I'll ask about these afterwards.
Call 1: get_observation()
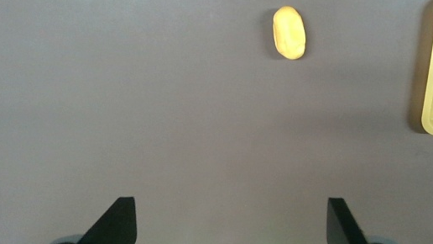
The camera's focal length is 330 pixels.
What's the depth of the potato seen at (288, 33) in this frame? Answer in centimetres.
54.4
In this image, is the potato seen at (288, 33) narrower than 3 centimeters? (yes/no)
No.
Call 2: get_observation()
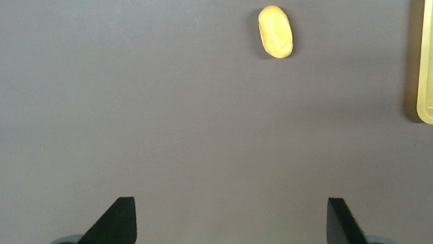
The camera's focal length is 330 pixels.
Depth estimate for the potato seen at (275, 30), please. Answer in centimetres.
53.9
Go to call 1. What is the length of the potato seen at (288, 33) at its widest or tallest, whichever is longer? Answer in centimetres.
9.1
